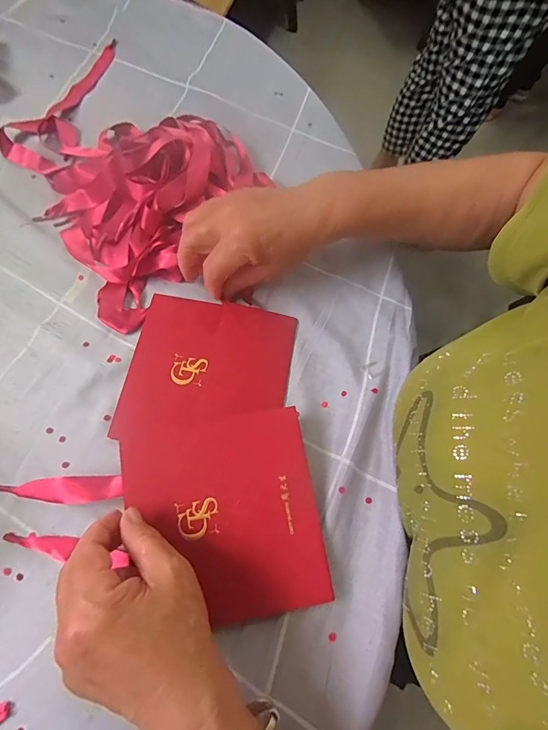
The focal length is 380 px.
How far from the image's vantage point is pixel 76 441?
0.319m

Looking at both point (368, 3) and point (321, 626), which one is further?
point (368, 3)

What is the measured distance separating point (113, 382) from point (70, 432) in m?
0.054

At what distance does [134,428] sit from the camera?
310 mm

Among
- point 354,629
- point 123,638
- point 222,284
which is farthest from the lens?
point 222,284

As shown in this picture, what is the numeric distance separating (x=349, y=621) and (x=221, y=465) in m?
0.142

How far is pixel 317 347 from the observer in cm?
34.9

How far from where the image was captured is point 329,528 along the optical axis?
0.284m

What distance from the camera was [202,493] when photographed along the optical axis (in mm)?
282

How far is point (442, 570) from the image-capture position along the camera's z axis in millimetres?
238

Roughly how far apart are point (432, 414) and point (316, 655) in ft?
0.612

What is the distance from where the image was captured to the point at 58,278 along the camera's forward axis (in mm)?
381

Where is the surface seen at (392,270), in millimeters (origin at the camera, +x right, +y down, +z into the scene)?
(118, -94, 375)

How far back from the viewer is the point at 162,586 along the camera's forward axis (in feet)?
0.701

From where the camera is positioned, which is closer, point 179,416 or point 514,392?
point 514,392

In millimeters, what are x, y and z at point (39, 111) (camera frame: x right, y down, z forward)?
(-296, -320, 475)

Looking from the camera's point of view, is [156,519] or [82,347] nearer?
[156,519]

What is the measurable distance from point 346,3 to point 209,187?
2.404 meters

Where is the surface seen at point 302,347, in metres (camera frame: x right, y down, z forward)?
(0.027, -0.016, 0.351)

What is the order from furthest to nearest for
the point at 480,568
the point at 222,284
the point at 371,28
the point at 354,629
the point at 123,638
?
the point at 371,28 > the point at 222,284 > the point at 354,629 > the point at 480,568 > the point at 123,638

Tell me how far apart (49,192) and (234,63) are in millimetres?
302

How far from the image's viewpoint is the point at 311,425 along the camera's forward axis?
322mm

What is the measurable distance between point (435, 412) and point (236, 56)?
54.3cm
